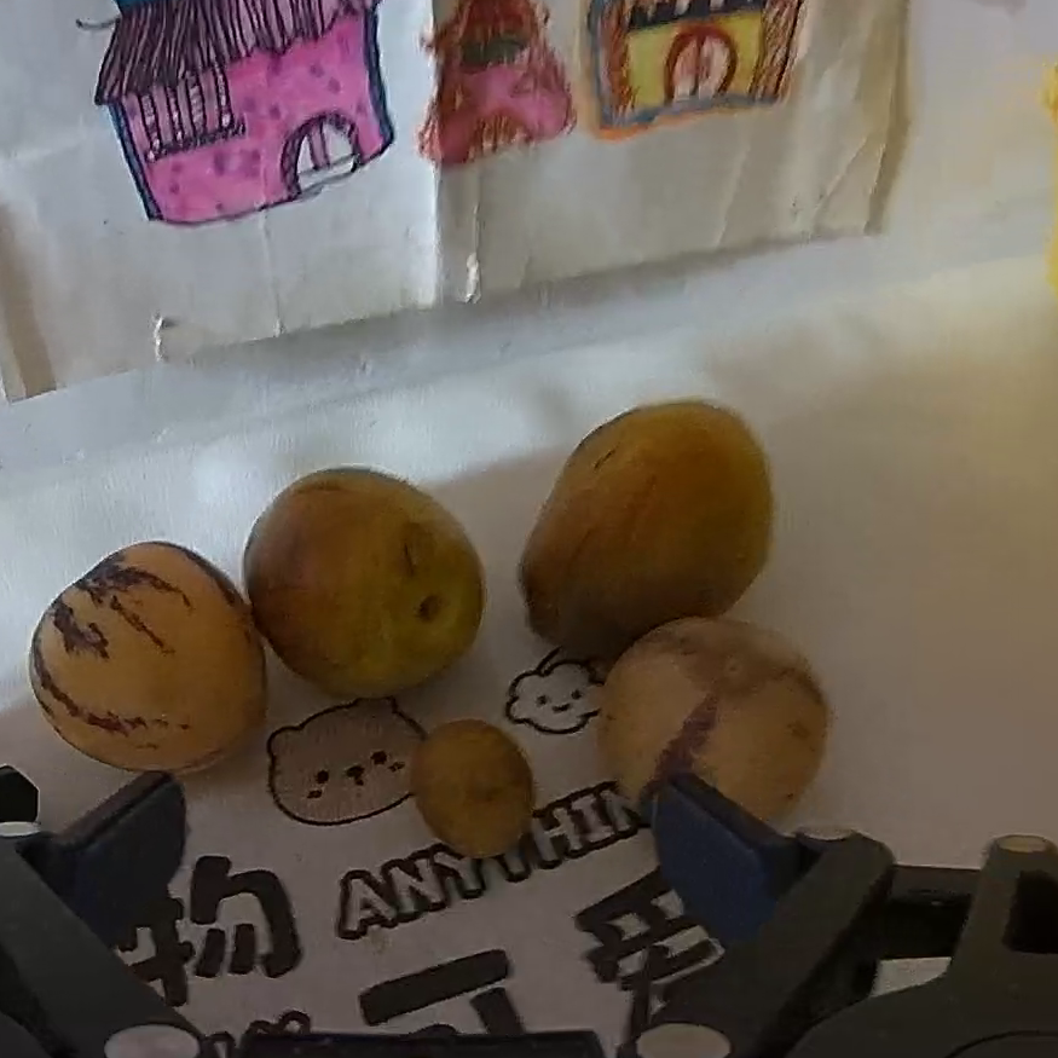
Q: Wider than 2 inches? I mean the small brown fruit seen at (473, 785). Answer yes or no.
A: no
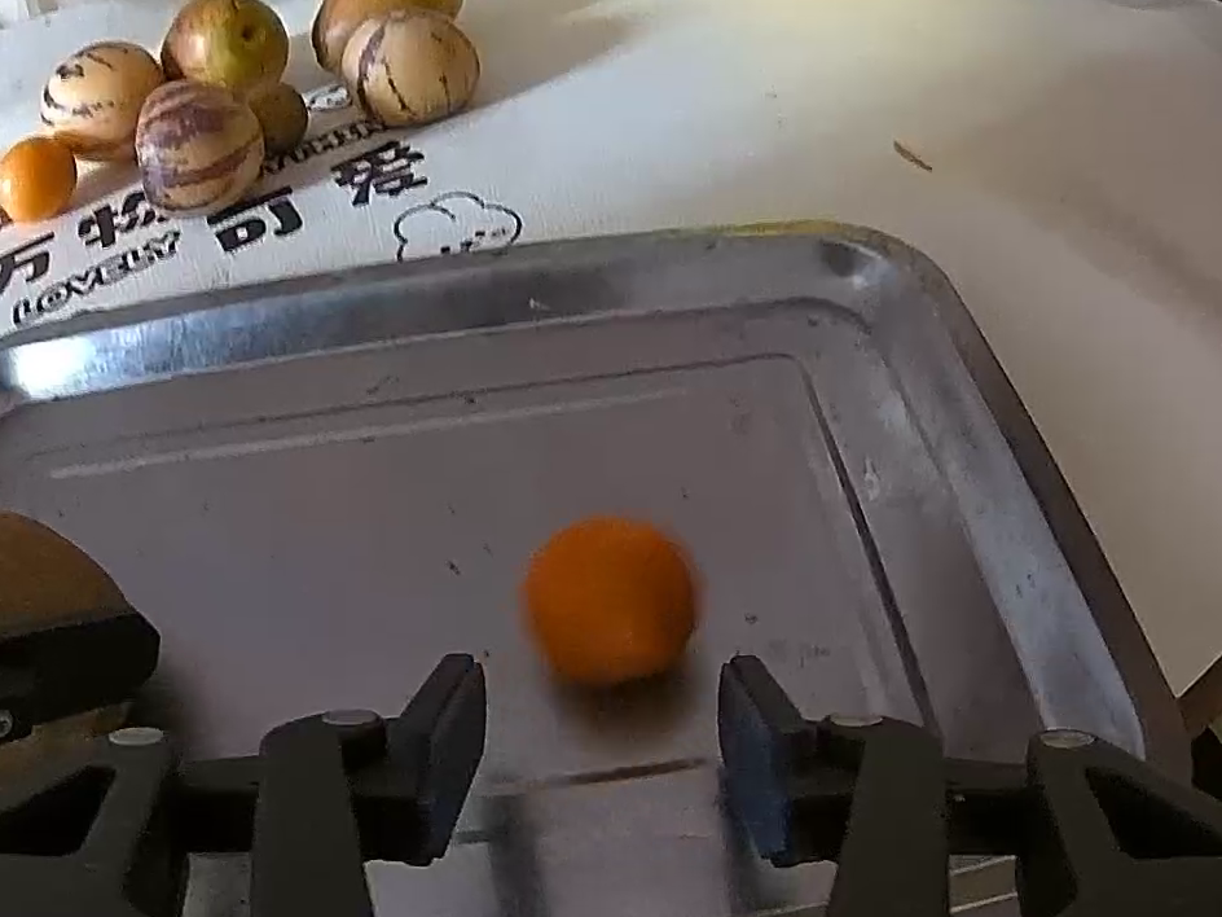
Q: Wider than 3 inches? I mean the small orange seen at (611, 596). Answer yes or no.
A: no
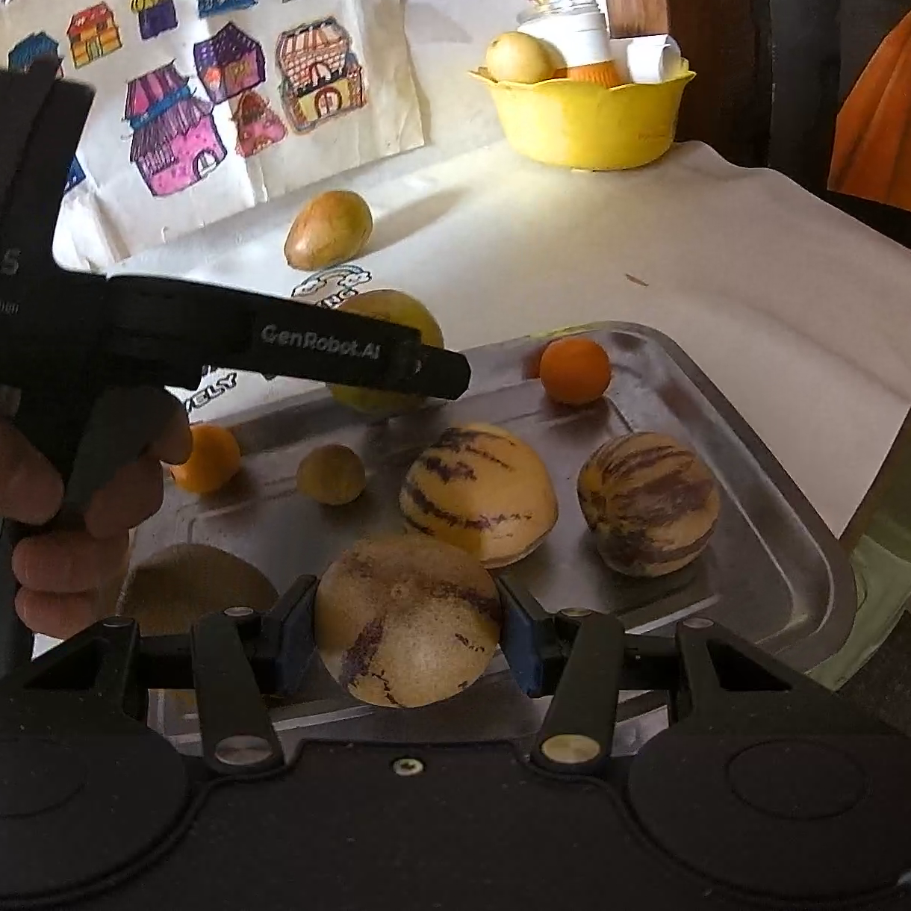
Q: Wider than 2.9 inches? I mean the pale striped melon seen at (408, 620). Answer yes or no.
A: no
